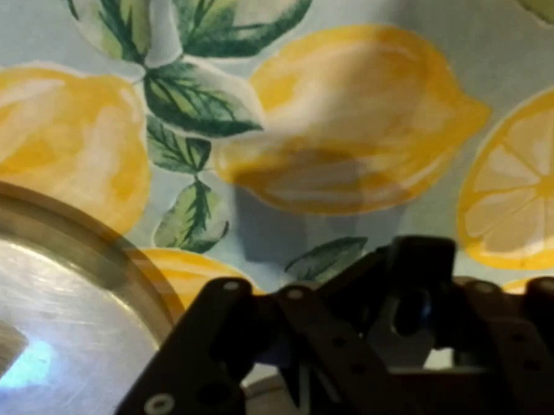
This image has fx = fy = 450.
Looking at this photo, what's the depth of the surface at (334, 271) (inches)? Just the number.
7.1
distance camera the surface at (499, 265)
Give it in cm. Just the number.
17.9
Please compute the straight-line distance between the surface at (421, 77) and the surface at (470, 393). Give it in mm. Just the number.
94
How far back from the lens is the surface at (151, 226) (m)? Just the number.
0.168
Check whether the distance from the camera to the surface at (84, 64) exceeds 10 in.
no
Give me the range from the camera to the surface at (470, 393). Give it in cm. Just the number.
8.7
